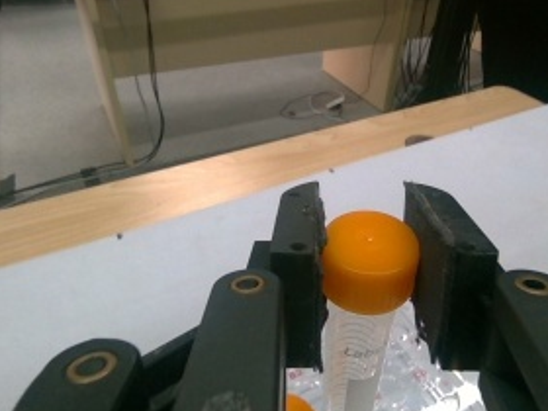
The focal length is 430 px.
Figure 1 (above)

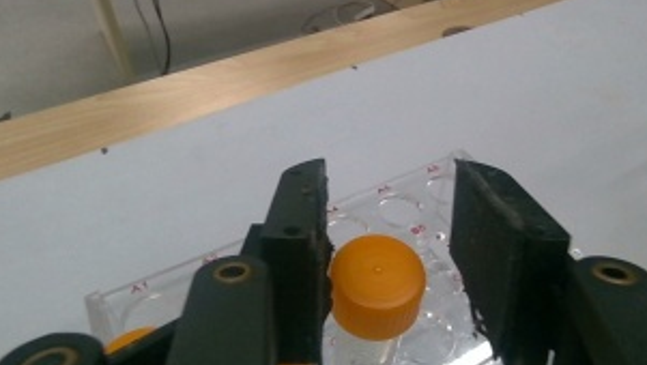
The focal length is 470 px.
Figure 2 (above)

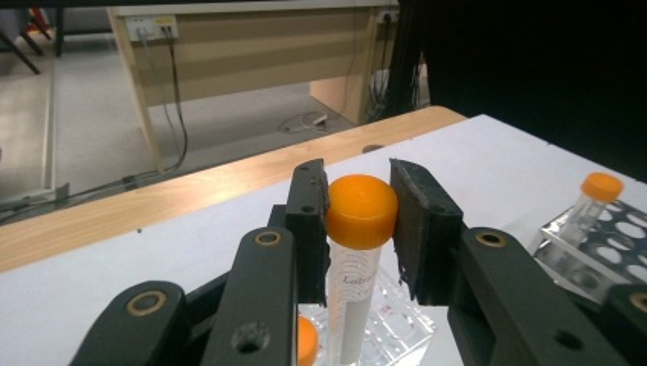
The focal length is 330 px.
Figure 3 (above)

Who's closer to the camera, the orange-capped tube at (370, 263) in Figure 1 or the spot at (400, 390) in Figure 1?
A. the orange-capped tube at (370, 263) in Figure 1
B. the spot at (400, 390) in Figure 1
A. the orange-capped tube at (370, 263) in Figure 1
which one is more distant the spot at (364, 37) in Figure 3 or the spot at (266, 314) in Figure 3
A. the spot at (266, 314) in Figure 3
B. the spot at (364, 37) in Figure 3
B. the spot at (364, 37) in Figure 3
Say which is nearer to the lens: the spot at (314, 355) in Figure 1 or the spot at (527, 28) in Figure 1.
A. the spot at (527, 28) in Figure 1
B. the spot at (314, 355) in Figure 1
B. the spot at (314, 355) in Figure 1
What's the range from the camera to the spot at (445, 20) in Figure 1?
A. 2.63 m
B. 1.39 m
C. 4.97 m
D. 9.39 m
B. 1.39 m
